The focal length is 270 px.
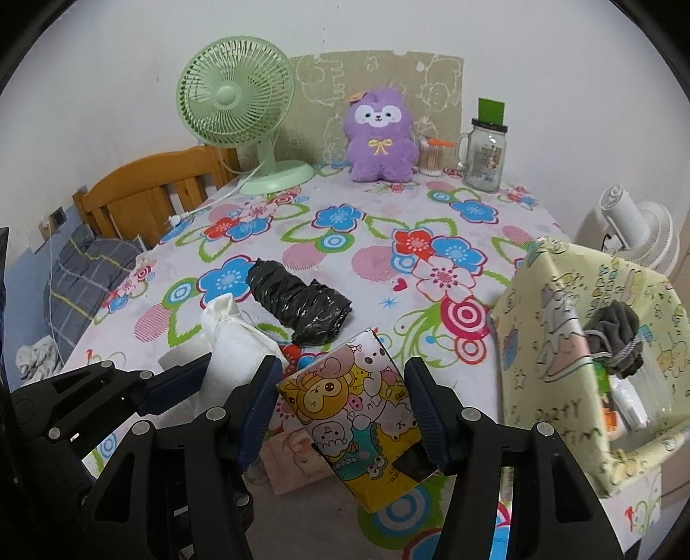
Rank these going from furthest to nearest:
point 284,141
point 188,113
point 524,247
point 284,141 > point 188,113 > point 524,247

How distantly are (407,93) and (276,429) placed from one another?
2.086ft

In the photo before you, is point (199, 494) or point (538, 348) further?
point (538, 348)

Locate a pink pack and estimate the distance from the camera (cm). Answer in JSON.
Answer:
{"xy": [289, 461], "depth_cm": 14.3}

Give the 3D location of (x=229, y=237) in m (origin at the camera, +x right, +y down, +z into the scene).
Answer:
(-0.170, -0.087, 0.366)

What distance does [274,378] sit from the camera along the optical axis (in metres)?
0.106

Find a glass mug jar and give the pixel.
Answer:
(485,155)

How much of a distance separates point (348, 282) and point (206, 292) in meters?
0.164

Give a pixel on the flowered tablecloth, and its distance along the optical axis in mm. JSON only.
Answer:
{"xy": [388, 224], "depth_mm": 351}

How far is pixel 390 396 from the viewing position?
0.347 ft

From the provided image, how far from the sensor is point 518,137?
445mm

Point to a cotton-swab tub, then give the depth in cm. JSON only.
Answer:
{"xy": [431, 162], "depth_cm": 47.7}

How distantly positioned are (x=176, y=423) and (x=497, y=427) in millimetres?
220

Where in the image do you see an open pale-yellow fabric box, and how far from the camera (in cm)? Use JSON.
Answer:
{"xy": [561, 310], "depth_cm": 10.2}

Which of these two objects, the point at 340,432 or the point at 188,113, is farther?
the point at 188,113

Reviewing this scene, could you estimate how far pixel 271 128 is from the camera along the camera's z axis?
38.7cm

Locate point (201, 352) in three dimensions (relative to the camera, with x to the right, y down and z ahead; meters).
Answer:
(-0.090, 0.036, 0.150)

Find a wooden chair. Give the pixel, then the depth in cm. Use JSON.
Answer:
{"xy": [151, 190], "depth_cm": 65.5}

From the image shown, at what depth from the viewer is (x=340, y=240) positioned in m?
0.330

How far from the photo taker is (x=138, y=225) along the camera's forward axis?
2.495 ft

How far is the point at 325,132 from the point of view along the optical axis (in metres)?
0.545

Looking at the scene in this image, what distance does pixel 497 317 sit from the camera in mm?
196

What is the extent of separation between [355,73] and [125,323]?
0.628 metres
